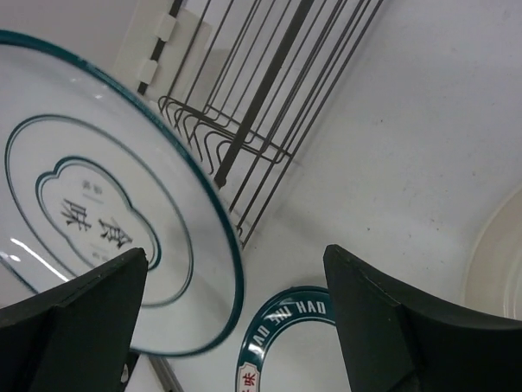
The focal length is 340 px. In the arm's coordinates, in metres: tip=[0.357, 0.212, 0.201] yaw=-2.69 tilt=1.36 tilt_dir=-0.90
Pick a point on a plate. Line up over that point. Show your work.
Plate: at (100, 207)
Spot straight below the gripper: (235, 253)
Offset right in the image ≈ -0.058 m
Offset up in the image ≈ 0.028 m
Image right, in the arm's axes = (cos(yaw), sin(yaw)) = (cos(-2.69), sin(-2.69)) = (-0.900, -0.436)
Image up, in the arm's axes = (-sin(yaw), cos(yaw)) = (0.436, -0.900)
Move = offset right * image right + offset up * image up = -0.058 * (-0.900, -0.436) + 0.028 * (0.436, -0.900) = (0.064, 0.000) m
Target = tip + move = (0.357, 0.212) + (0.064, 0.000) = (0.421, 0.212) m
Distance to move = sqrt(0.064^2 + 0.000^2) = 0.064 m
Lined up before moving (within 0.02 m)? 0.064 >= 0.02, so no
